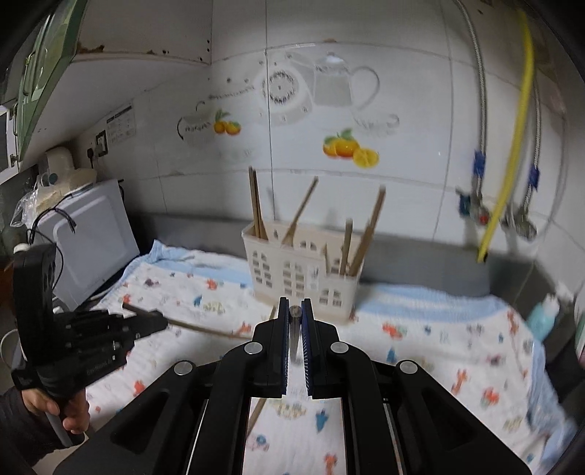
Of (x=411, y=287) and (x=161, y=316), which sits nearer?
(x=161, y=316)

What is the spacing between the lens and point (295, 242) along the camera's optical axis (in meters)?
0.39

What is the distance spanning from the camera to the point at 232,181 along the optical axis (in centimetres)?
45.6

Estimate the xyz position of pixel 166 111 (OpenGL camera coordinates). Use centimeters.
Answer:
(-29.8, 32.5, -40.2)

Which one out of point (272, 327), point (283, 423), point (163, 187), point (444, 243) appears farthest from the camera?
point (163, 187)

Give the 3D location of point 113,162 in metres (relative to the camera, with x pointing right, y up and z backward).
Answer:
(-0.594, 0.288, -0.531)

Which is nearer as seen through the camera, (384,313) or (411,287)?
(384,313)

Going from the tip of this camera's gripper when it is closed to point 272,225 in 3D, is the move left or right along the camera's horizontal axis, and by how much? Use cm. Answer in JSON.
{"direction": "left", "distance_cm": 3.5}

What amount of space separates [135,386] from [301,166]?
0.49 metres

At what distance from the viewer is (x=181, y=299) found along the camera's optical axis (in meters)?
0.43

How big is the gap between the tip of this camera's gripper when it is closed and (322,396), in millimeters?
66

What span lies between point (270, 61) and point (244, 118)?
12.8 cm

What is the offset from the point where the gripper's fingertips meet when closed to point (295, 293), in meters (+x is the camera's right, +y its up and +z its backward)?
(0.006, -0.039, -0.240)

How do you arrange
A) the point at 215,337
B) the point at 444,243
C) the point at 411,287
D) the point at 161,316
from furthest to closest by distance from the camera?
the point at 411,287 > the point at 444,243 > the point at 215,337 > the point at 161,316

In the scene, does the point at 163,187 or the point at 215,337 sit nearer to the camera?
the point at 215,337

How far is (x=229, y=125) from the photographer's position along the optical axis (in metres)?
0.39

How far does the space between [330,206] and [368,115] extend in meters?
0.19

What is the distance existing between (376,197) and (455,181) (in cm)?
16.2

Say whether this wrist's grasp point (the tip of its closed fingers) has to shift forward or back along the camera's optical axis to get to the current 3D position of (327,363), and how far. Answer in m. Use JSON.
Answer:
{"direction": "back", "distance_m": 0.055}

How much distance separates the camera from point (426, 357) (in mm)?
289

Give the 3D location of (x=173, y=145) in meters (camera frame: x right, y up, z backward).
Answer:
(-0.284, 0.249, -0.447)

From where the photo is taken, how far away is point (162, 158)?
47.6 centimetres

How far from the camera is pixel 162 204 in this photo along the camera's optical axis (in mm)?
553

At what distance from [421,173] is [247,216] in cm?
37.0

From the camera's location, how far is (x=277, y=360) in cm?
7.4

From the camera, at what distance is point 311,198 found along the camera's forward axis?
0.43 m

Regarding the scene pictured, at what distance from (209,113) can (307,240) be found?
33.2cm
